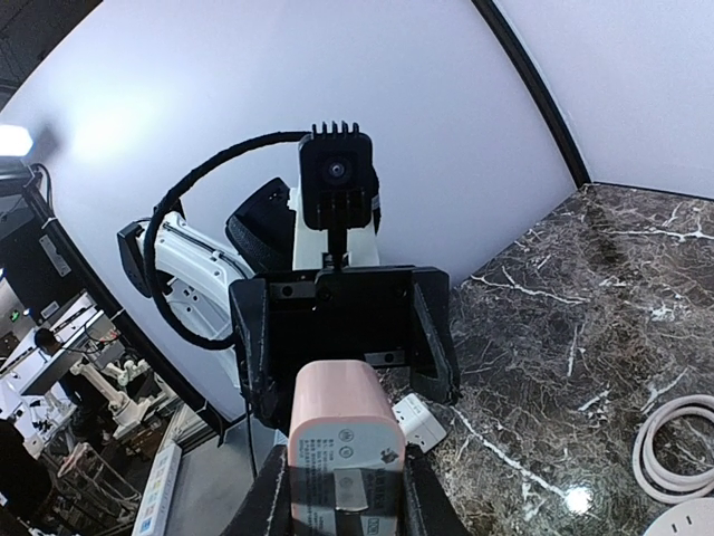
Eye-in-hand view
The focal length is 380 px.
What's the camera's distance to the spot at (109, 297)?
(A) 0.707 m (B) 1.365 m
(A) 0.707 m
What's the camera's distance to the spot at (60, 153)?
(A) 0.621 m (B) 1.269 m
(A) 0.621 m
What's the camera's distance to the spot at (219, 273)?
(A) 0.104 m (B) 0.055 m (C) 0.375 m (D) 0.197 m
(C) 0.375 m
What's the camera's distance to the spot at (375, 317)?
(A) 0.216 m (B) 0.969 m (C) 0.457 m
(A) 0.216 m
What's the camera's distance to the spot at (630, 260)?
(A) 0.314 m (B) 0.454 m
(B) 0.454 m
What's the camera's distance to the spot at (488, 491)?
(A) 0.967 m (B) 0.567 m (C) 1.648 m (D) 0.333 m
(D) 0.333 m
